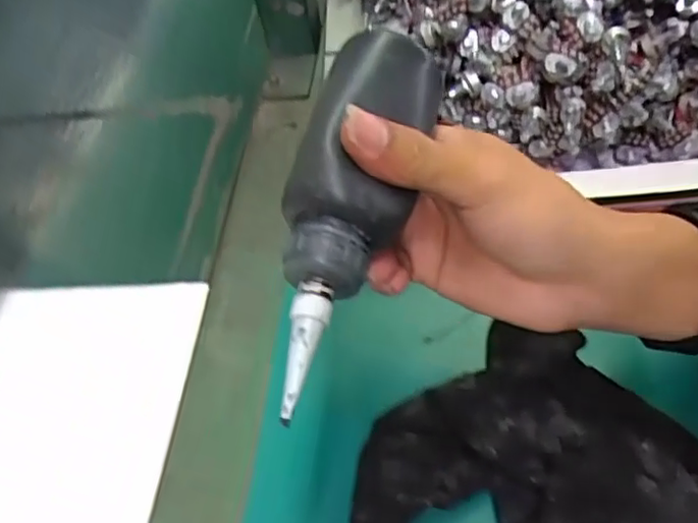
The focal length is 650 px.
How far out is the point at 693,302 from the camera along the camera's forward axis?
0.863 ft

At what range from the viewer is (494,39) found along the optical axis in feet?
1.277

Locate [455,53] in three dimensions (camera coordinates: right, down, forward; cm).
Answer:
(6.8, -13.3, 41.7)

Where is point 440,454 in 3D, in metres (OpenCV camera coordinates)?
(0.043, 0.091, 0.301)

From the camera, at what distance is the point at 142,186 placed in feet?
1.891

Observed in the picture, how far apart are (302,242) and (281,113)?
0.303 meters

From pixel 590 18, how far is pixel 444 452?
0.250m

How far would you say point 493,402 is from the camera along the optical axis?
0.295m

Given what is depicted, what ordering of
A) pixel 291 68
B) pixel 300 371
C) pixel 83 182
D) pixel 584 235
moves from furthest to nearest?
pixel 83 182 > pixel 291 68 > pixel 584 235 > pixel 300 371

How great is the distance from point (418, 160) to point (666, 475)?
0.554ft

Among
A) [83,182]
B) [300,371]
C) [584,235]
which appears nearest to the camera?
[300,371]

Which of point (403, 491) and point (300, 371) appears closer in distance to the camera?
point (300, 371)

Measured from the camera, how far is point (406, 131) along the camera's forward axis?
0.767 feet

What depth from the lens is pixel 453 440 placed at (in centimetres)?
30.0

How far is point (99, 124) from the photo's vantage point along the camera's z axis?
0.555 m

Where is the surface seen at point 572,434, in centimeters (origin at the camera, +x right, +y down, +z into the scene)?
(9.2, 7.2, 26.4)

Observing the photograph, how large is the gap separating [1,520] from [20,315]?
5.10 inches

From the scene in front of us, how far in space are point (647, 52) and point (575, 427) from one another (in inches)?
9.52

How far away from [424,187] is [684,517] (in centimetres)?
17.3

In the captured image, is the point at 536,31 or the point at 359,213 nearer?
the point at 359,213

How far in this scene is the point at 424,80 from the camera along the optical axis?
255 mm

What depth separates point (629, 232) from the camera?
252 millimetres

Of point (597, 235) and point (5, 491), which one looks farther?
point (5, 491)
